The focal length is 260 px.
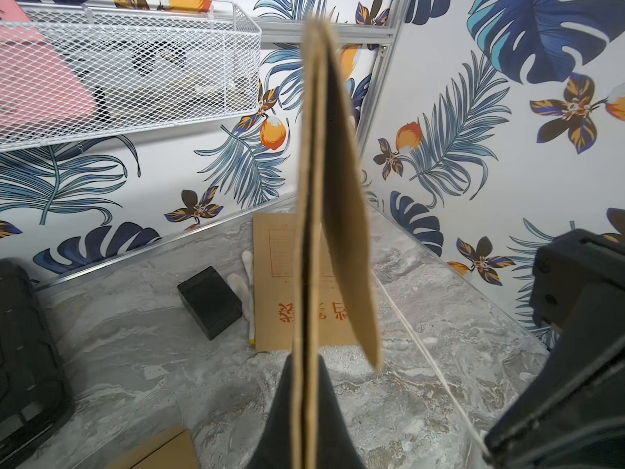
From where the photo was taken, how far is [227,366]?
1.434 feet

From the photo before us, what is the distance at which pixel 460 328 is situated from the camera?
57.6 cm

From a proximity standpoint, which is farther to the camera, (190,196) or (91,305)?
(190,196)

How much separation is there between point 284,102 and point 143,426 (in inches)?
22.86

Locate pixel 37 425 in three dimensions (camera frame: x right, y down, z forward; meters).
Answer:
(-0.314, 0.204, 0.303)

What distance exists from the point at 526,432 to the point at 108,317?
55.6 centimetres

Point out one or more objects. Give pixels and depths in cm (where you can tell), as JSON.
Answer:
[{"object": "small black box", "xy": [210, 302], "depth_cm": 46.1}, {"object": "white string", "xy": [425, 353]}]

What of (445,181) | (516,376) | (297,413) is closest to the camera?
(297,413)

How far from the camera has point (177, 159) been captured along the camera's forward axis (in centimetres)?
49.1

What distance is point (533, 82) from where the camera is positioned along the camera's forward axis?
1.624ft

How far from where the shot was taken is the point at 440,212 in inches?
28.55

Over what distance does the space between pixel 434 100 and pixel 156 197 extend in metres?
0.673

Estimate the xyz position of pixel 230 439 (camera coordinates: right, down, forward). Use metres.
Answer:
(-0.116, 0.267, 0.378)

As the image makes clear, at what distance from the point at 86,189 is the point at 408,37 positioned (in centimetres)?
76.2

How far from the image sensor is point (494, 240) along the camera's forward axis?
64.3 centimetres

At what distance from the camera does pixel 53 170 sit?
0.389 metres

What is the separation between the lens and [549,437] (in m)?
0.091
